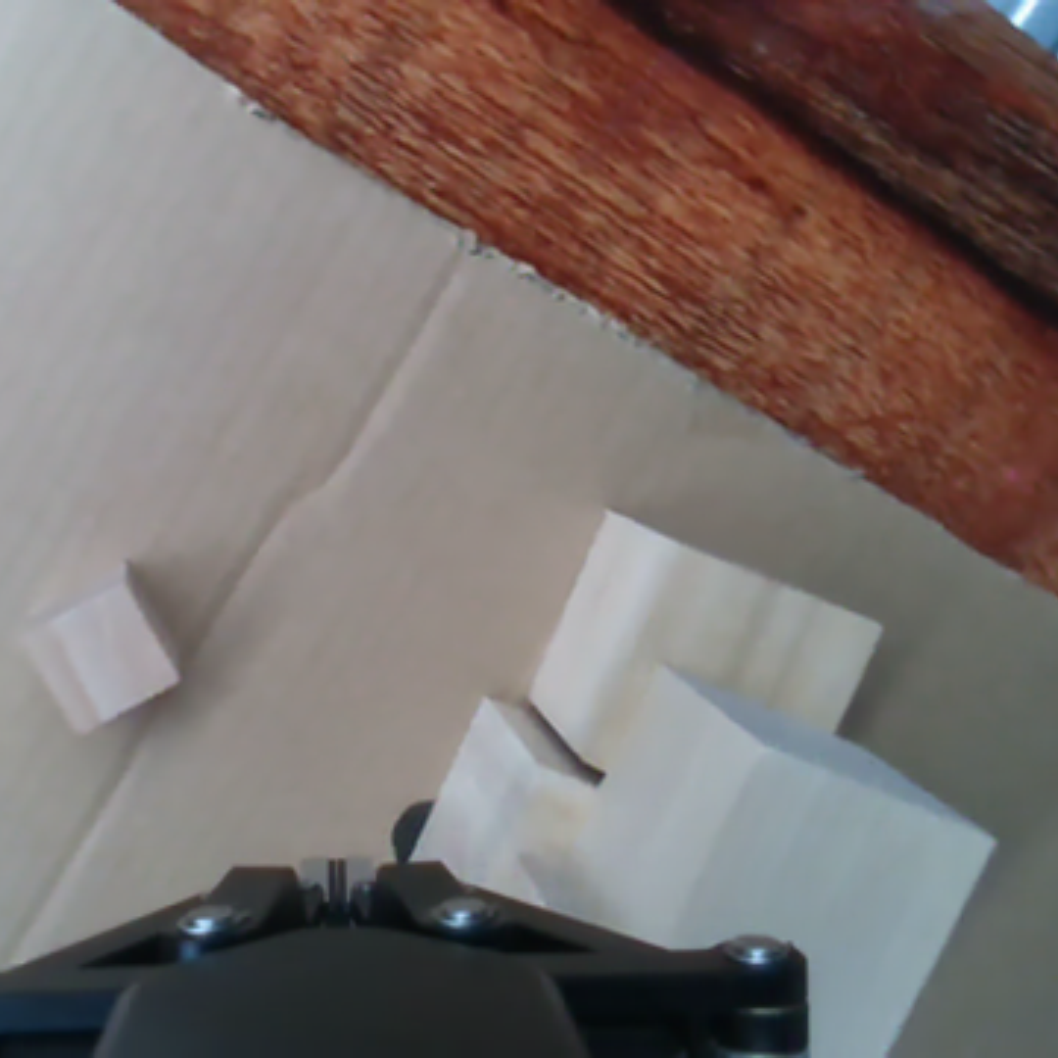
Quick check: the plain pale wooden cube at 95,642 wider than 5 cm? No.
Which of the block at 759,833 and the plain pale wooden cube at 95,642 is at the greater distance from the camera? The plain pale wooden cube.
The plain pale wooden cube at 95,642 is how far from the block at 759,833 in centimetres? About 16.7 cm.
